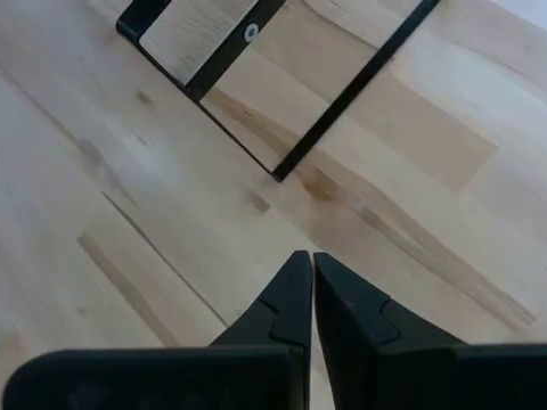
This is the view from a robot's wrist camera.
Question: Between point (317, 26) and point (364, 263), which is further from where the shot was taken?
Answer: Point (317, 26)

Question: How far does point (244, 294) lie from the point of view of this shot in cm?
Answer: Roughly 26.9 cm

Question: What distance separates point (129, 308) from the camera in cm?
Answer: Roughly 29.1 cm

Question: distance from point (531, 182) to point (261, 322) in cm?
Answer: Roughly 24.5 cm

